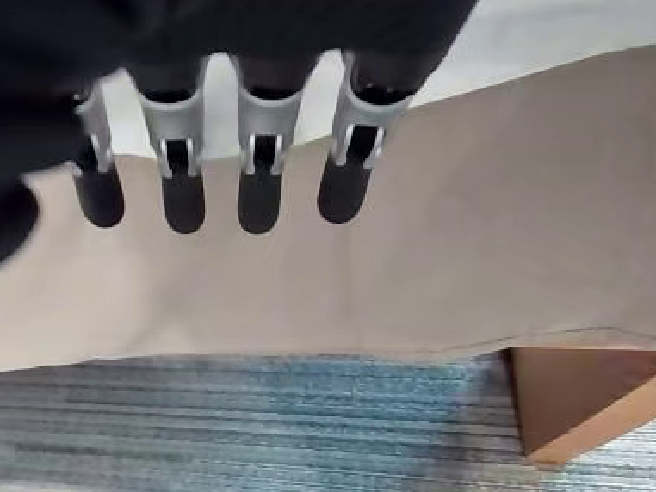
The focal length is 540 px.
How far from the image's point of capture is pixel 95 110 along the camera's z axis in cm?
9.9

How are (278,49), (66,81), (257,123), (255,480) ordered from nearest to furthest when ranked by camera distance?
(66,81) → (278,49) → (257,123) → (255,480)

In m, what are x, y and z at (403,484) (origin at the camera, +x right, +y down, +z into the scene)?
(0.088, 0.274, 0.606)

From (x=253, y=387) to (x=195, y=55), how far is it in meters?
0.615

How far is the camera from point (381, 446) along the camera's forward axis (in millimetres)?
625

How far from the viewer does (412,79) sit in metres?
0.113

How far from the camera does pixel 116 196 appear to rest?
0.162 meters

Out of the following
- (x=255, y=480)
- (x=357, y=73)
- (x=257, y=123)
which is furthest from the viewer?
(x=255, y=480)

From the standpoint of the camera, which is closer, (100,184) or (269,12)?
(269,12)

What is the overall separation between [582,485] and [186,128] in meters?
0.637

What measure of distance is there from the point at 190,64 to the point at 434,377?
0.595 meters

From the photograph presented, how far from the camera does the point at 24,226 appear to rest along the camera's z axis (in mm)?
72

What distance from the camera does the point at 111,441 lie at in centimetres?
63.0

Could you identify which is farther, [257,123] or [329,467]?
[329,467]

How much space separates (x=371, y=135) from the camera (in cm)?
14.2

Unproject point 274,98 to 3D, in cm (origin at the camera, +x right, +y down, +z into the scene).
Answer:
(-1.4, -3.5, 13.8)

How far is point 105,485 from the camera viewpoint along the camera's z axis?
60.5 cm

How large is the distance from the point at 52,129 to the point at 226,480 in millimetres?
624

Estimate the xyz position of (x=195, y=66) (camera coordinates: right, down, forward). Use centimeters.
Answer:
(-3.0, -4.0, 12.5)

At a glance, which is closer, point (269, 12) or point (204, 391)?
point (269, 12)

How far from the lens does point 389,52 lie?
95 mm

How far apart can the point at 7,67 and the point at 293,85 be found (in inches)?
3.23

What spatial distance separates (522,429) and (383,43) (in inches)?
24.38
